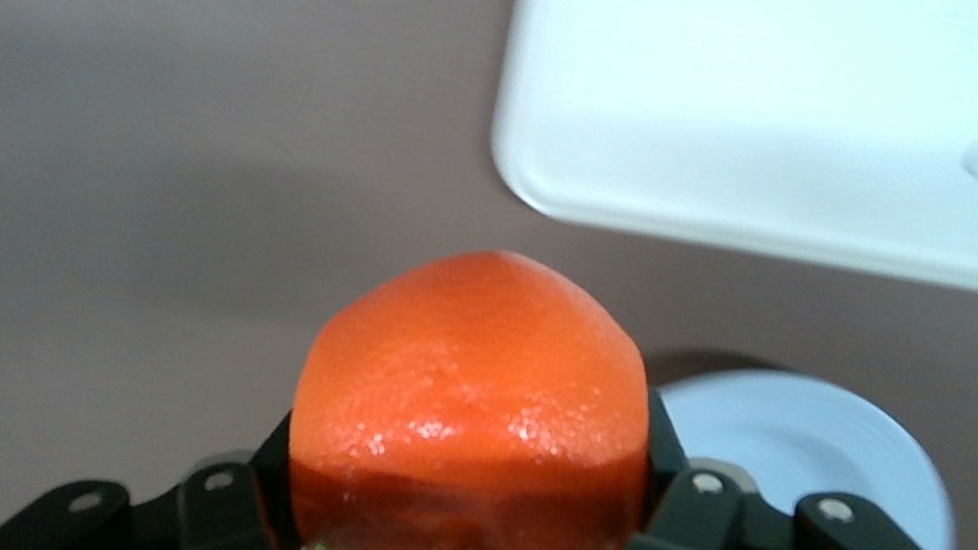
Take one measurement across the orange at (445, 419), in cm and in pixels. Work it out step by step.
True size ≈ 6.5 cm
Edge pixels: (291, 419), (647, 419)
Size in the image = 647 − 291 = 356 px
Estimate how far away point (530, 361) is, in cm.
11.3
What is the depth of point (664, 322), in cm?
33.6
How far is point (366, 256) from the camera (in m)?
0.322
